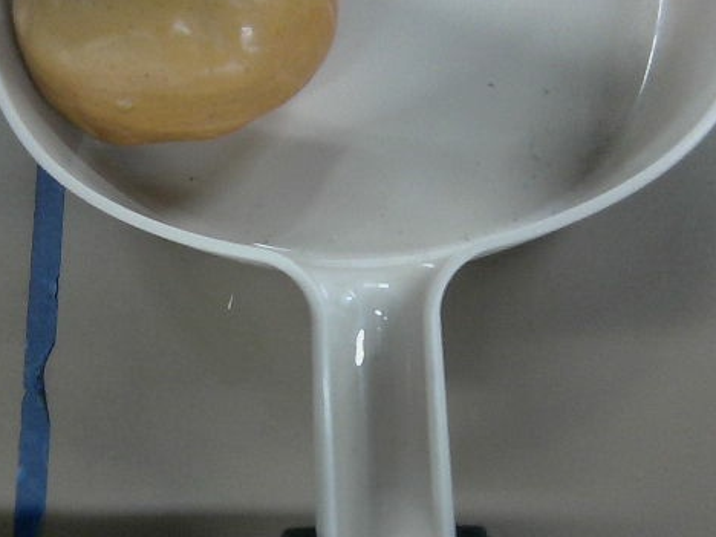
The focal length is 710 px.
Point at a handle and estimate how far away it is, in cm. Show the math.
Pixel: (386, 531)
Endpoints: (319, 477), (451, 474)
Size in the image = sqrt((451 - 319)^2 + (477 - 474)^2) = 132 px
Real size ≈ 2.7 cm
Distance from the camera = focal length * real size / size in the image = 710 * 2.7 / 132 = 14.5 cm
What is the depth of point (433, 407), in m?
0.151
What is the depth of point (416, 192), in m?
0.217
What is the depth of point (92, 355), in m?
0.236
